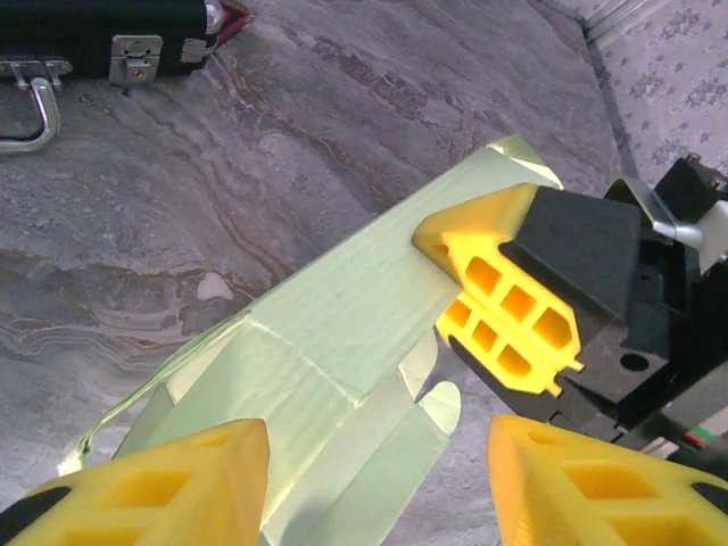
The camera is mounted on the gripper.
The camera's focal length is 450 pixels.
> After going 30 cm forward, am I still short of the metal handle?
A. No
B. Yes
A
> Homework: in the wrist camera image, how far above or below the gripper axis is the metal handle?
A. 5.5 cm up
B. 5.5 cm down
A
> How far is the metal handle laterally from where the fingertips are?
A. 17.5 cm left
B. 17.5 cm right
A
